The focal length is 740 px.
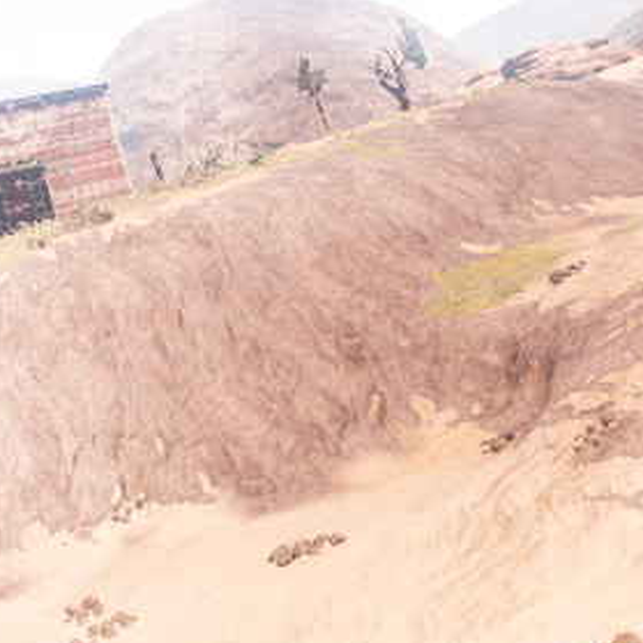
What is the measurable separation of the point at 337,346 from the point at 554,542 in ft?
24.7

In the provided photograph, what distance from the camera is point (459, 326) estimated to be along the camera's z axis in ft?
43.5

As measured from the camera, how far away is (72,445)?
41.1 feet

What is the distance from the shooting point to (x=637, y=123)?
65.8 feet

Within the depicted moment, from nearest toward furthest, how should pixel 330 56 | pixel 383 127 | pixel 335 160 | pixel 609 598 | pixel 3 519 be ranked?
pixel 609 598 → pixel 3 519 → pixel 335 160 → pixel 383 127 → pixel 330 56

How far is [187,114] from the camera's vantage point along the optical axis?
6084cm

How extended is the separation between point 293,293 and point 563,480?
8220 millimetres

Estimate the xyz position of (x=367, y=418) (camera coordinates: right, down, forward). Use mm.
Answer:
(617, 1414, 12747)

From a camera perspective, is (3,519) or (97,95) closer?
(3,519)

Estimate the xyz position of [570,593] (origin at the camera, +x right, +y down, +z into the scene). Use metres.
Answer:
(1.59, 1.74, 5.93)

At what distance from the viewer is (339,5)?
6965 cm

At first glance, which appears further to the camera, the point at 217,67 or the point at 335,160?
the point at 217,67

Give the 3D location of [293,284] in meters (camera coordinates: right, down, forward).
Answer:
(-0.62, -0.81, 14.95)

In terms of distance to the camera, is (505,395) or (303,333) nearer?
(505,395)

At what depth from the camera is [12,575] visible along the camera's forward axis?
1065cm

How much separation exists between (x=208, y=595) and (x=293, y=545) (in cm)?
127

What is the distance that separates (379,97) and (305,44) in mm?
19761

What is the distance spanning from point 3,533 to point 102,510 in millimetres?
1603

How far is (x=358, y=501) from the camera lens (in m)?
10.1

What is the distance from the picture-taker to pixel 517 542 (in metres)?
6.76

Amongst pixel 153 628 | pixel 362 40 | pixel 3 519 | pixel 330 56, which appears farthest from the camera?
pixel 362 40

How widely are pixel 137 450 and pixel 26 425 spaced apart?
6.71ft

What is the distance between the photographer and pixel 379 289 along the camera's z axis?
587 inches
